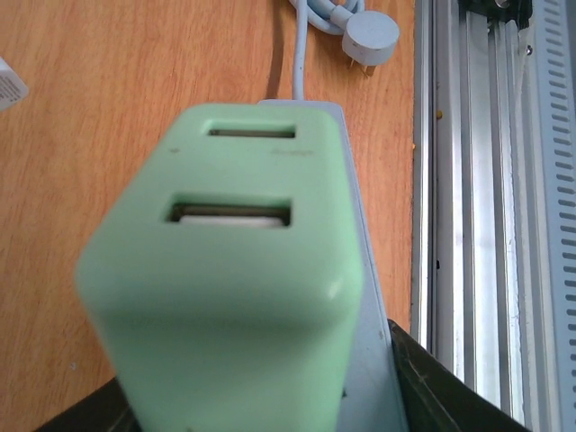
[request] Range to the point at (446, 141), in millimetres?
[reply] 277 mm.
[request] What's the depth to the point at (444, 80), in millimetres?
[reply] 287 mm.
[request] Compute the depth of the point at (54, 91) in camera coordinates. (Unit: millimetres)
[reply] 205 mm.
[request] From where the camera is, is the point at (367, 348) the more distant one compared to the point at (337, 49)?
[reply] No.
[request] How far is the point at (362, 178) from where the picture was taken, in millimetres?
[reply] 248 mm.
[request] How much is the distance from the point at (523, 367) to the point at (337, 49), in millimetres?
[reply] 269 mm.
